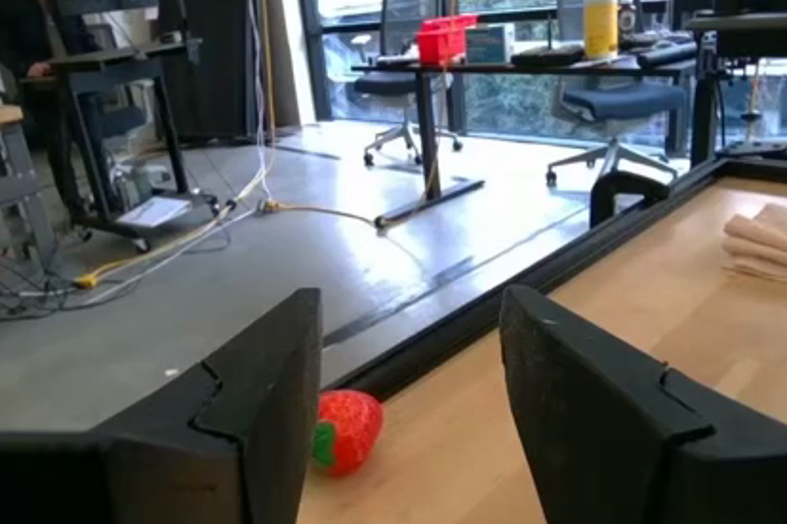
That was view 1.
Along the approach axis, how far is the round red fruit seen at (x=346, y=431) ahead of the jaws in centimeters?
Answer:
17.2 cm
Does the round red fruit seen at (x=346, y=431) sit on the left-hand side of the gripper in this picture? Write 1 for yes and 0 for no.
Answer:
1
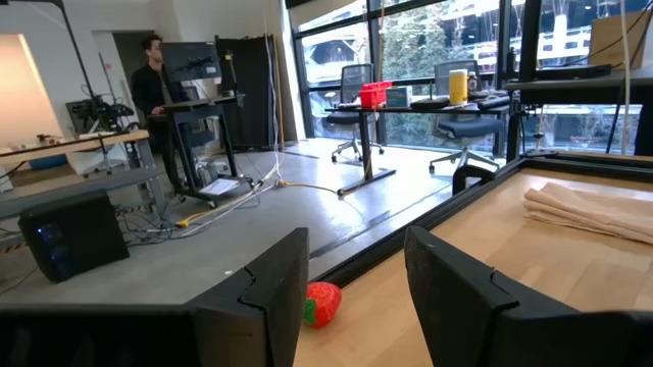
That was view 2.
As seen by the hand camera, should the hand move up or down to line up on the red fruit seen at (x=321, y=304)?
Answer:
Down
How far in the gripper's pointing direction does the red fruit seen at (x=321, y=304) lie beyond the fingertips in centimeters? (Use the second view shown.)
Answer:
17.2 cm
